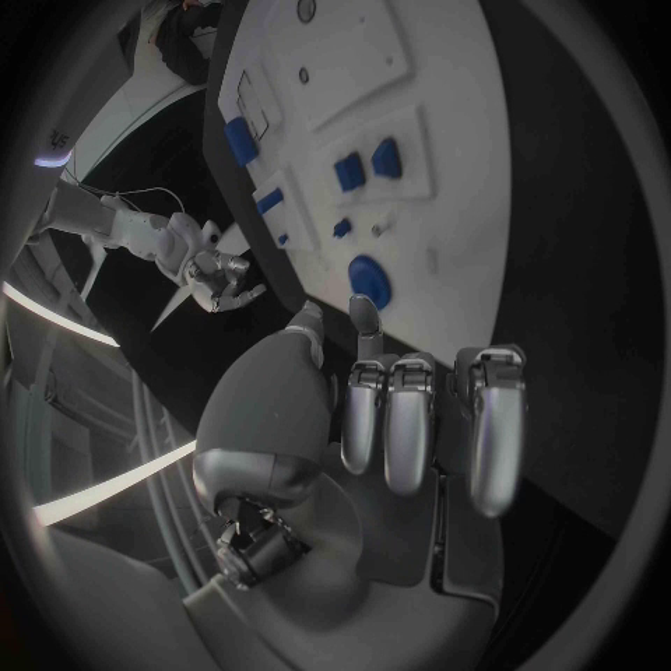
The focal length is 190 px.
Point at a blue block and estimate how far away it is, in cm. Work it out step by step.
Location: (350, 171)
Edge pixels: (345, 158), (355, 187)
Apparent size = √((355 - 345)² + (187 - 158)²) = 31 px
Real size ≈ 1.9 cm
Depth = focal length · real size / apparent size = 190 · 1.9 / 31 = 11.6 cm
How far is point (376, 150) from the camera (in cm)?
9.7
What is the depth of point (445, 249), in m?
0.121
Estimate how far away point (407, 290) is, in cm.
17.6
